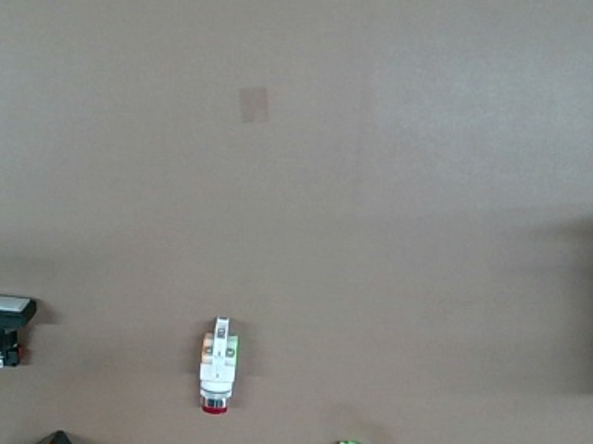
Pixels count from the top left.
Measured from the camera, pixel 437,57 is 54.2 centimetres away.
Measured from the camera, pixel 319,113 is 53.7 centimetres away.
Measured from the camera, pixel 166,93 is 52.2 centimetres away.
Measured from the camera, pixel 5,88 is 50.9 centimetres away.
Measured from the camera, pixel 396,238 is 55.3 centimetres away.
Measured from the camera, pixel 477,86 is 54.8 centimetres away.
